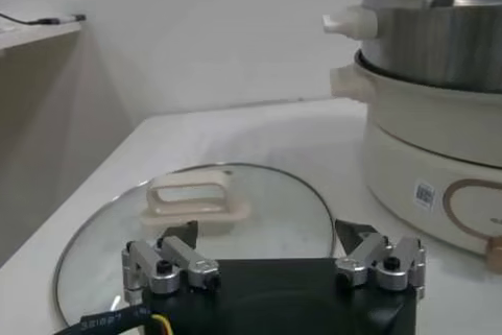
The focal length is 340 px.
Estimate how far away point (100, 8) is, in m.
0.66
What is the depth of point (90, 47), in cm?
68.8
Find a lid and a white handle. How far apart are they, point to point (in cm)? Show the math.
Lid: at (284, 230), depth ≈ 35.0 cm
White handle: at (354, 22), depth ≈ 29.7 cm
Difference across the image ≈ 20.1 cm
Depth difference = 35.0 - 29.7 = 5.3 cm
Total distance = sqrt(difference across the image^2 + depth difference^2) = sqrt(20.1^2 + 5.3^2) = 20.8 cm
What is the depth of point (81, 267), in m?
0.33
